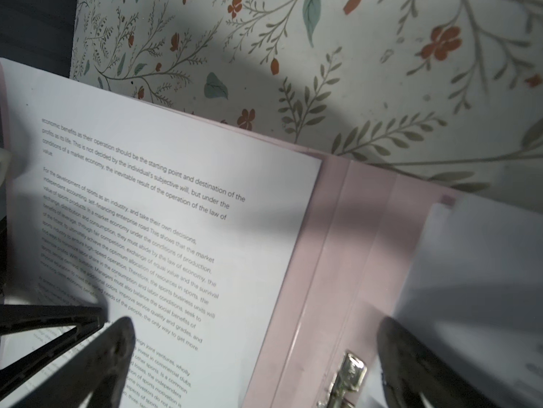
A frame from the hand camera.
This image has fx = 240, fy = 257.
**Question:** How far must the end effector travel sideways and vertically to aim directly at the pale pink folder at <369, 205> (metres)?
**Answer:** 0.055 m to the right, 0.030 m up

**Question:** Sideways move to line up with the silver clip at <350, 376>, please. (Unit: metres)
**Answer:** 0.047 m to the right

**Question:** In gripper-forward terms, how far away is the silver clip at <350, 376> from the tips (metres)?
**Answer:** approx. 0.006 m

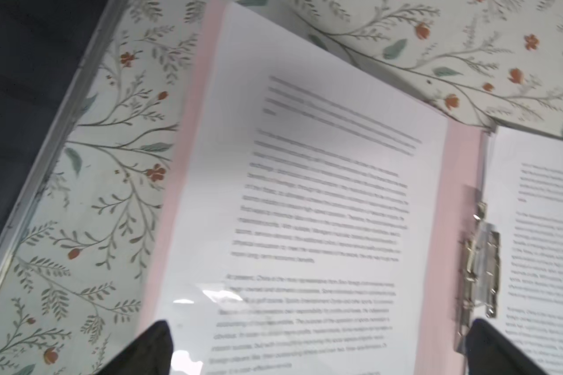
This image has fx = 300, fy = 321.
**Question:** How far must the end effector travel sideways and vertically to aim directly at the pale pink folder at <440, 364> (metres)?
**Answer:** 0.113 m to the right, 0.186 m down

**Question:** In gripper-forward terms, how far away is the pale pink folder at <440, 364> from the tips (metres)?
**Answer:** approx. 0.105 m

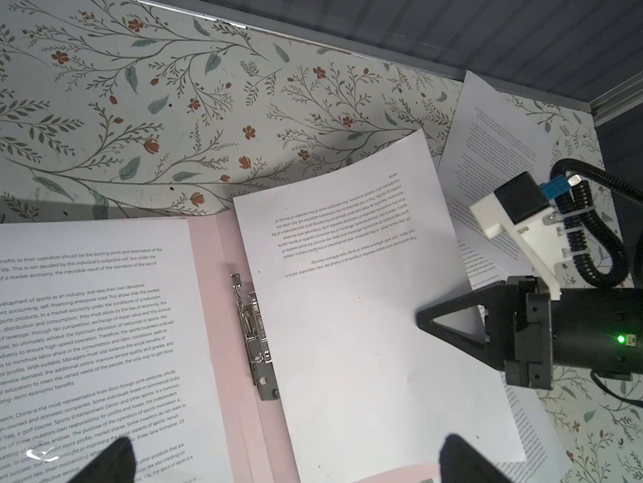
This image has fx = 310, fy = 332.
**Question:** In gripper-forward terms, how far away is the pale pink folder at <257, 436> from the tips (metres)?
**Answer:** approx. 0.161 m

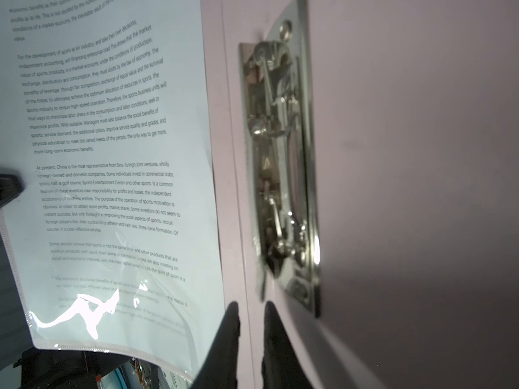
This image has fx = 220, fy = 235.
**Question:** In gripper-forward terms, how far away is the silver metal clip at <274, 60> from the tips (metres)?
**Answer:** approx. 0.033 m

